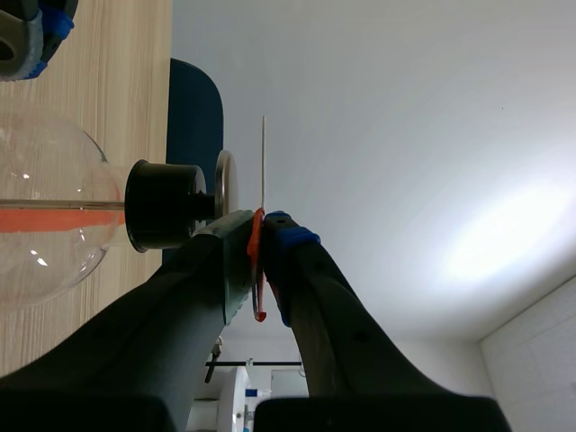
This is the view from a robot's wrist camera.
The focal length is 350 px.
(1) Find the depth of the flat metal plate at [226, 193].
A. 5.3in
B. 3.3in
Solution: A.
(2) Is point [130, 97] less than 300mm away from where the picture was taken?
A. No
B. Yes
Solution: A.
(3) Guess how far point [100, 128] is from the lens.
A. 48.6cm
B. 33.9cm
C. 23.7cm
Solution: B.
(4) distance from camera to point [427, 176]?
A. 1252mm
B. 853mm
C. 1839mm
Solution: A.
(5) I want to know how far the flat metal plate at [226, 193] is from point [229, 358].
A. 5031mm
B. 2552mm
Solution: B.
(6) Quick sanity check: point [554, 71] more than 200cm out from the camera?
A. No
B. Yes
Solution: A.
